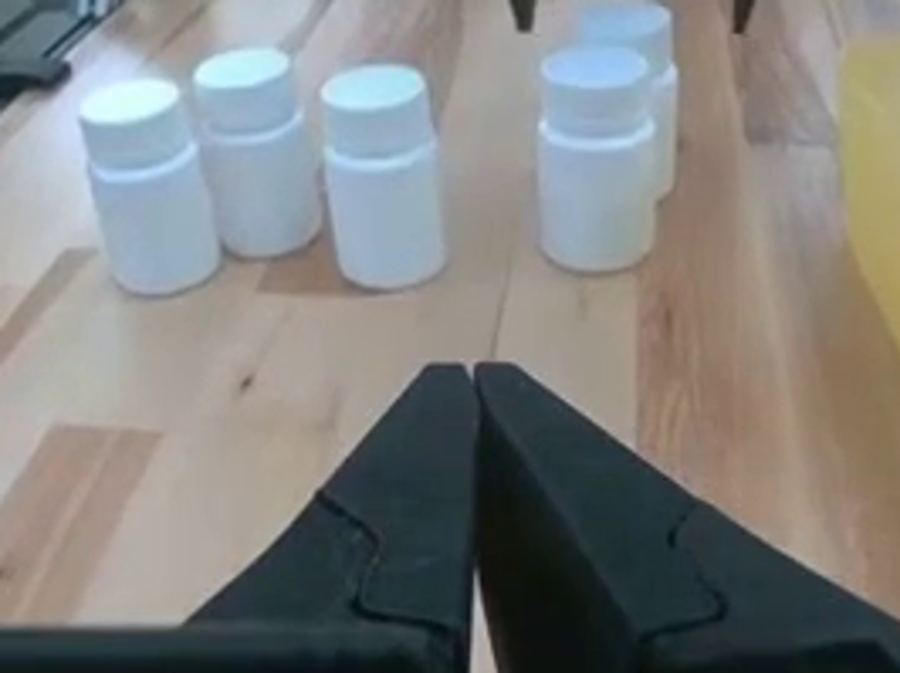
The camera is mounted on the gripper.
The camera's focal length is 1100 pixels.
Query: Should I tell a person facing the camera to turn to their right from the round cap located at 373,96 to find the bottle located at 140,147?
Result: yes
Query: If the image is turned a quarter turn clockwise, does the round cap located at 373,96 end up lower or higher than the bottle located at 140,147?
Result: lower
